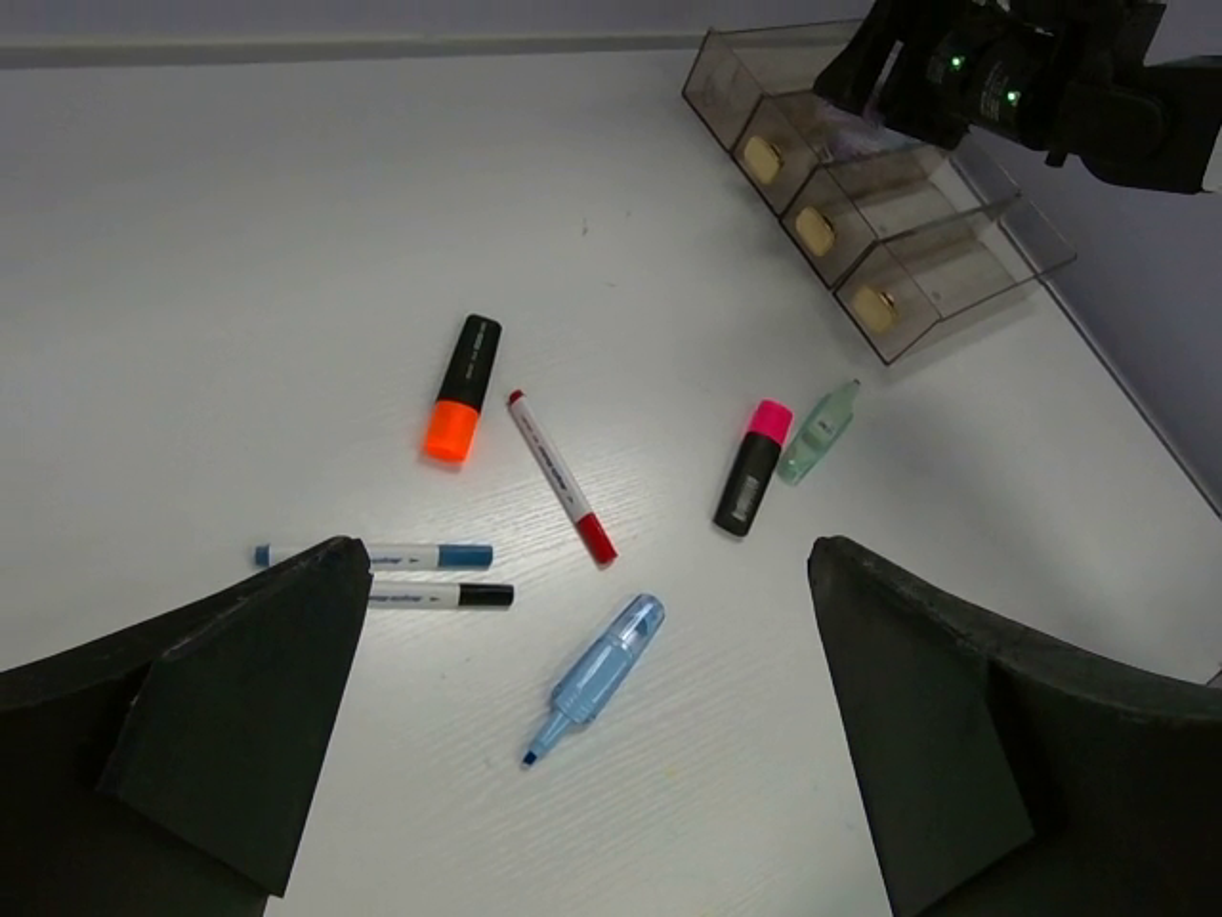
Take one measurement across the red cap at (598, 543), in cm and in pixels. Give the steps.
Actual span ≈ 2.9 cm
Edge pixels: (584, 518), (608, 561)
Span in pixels = √((608 − 584)² + (561 − 518)²) = 49 px
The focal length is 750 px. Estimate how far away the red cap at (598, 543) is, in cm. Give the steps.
Distance = focal length × actual span / span in pixels = 750 × 2.9 / 49 = 44.4 cm
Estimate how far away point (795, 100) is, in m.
0.63
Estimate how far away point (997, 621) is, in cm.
9.7
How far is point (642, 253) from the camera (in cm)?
56.8
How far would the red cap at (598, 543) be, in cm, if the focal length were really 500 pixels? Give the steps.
Distance = focal length × actual span / span in pixels = 500 × 2.9 / 49 = 29.6 cm
